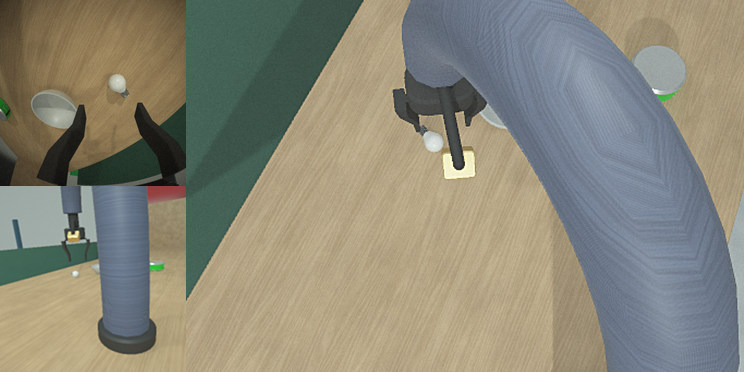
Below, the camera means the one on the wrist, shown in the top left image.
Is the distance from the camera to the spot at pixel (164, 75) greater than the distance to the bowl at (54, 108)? no
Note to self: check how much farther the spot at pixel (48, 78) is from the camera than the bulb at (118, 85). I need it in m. 0.031 meters
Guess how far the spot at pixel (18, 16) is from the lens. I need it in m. 0.104 meters
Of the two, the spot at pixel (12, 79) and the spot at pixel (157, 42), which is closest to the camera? the spot at pixel (157, 42)
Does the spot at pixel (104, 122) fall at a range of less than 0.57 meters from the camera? yes
